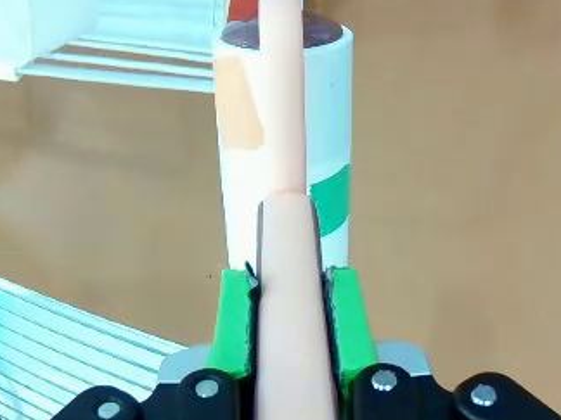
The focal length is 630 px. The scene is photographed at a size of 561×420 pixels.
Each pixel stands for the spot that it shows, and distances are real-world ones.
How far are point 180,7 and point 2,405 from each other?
2.314 feet

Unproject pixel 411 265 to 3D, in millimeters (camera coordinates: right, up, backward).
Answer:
(105, -45, -496)

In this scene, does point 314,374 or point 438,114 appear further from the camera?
point 438,114

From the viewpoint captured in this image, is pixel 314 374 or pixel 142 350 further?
pixel 142 350

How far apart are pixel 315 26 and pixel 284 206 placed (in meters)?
0.058

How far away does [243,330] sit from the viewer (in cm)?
12.5

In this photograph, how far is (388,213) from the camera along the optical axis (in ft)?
1.614

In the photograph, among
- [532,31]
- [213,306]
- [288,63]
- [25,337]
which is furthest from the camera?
[25,337]

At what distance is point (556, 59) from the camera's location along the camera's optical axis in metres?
0.417

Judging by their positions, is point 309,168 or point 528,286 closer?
point 309,168

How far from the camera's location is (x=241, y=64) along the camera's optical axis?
17.1 centimetres

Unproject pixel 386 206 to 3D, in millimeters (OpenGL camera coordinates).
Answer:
(84, 2, -492)

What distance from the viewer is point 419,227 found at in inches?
19.13

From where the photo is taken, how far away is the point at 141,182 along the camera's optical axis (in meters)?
0.572

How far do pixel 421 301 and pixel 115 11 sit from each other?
35.9 cm

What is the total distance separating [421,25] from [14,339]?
0.694 m

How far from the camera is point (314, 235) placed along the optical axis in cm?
15.4

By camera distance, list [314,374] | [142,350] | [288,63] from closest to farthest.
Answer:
[314,374]
[288,63]
[142,350]

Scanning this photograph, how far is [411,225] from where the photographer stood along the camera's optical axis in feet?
1.602

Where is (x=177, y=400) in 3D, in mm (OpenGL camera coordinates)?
(-18, -33, -104)

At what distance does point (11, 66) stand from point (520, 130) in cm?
37.7

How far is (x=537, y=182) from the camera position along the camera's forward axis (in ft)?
1.456
